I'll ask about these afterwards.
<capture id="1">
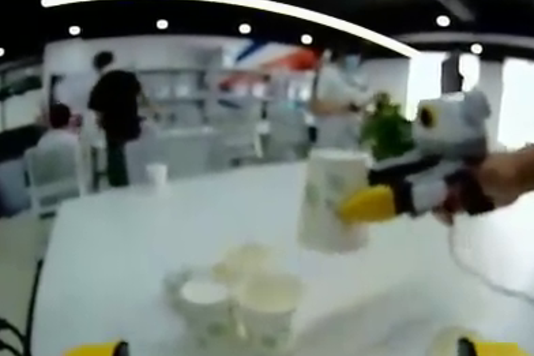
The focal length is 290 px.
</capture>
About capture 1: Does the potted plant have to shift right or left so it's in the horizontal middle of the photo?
left
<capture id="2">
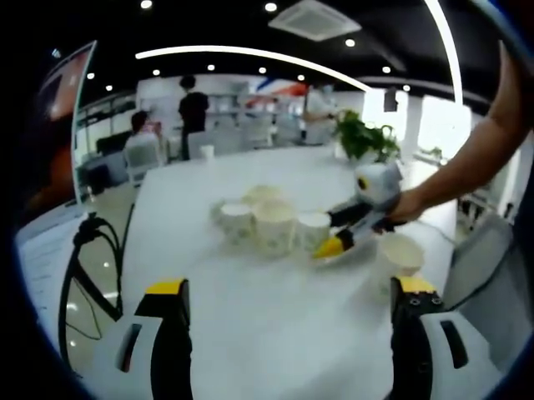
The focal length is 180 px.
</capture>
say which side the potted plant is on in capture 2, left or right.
right
